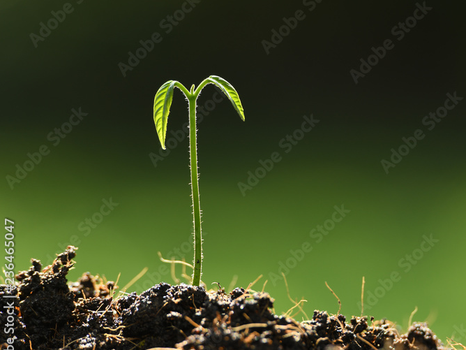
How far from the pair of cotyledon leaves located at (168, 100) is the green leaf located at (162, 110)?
About 3 mm.
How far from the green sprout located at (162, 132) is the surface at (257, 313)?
About 50 mm.
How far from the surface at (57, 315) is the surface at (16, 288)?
About 14 mm.
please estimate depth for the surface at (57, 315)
It's 204 mm away.
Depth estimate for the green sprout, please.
Approximately 186 mm.
